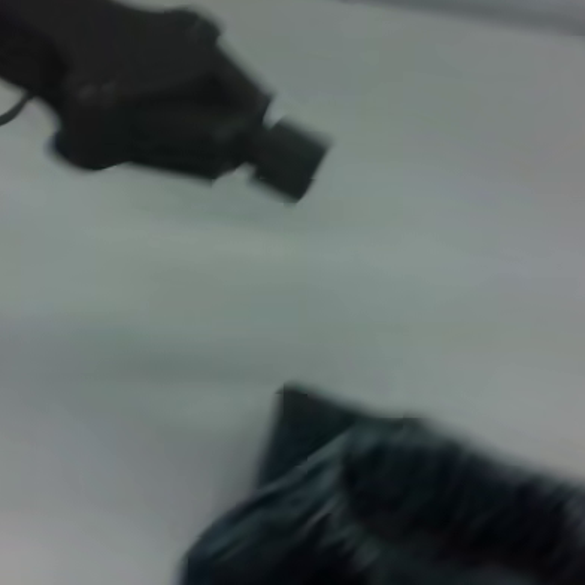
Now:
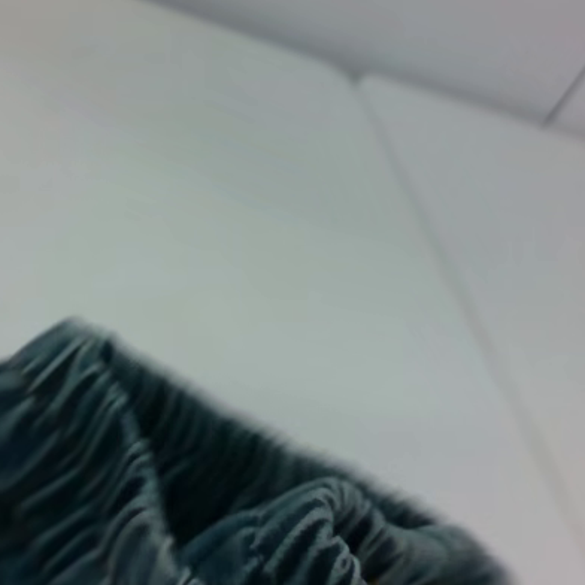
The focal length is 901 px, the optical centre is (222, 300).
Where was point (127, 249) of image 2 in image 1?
[402, 272]
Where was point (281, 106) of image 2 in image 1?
[528, 97]
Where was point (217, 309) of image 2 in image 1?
[488, 321]
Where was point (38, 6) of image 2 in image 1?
[294, 37]
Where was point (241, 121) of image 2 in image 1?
[490, 121]
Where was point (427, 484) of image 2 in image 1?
out of view
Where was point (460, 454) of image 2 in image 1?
out of view
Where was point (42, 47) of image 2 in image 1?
[303, 79]
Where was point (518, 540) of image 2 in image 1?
out of view
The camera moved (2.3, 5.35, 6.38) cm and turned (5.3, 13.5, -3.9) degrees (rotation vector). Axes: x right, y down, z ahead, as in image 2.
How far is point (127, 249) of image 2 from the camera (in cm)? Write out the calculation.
Match in image 1: (402, 272)
Lens distortion: small
Without the rotation = (402, 272) rotated by (-5.3, -13.5, 3.9) degrees = (186, 360)
Parallax in y = 360 - 249 = 111 px
Pixels from centre = 360 - 300 = 60 px
Depth = (focal length * move down - pixels from centre * move ahead) / parallax = (901 * 5.35 - 60 * 6.38) / 111 = (4820.35 - 382.8) / 111 = 4437.55 / 111 = 40.0 cm
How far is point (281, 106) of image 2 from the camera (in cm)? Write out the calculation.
Match in image 1: (528, 97)
Lens distortion: small
Without the rotation = (528, 97) rotated by (-5.3, -13.5, 3.9) degrees = (311, 204)
Parallax in y = 204 - 106 = 98 px
Pixels from centre = 204 - 300 = -96 px
Depth = (focal length * move down - pixels from centre * move ahead) / parallax = (901 * 5.35 - (-96) * 6.38) / 98 = (4820.35 - (-612.48)) / 98 = 5432.83 / 98 = 55.4 cm
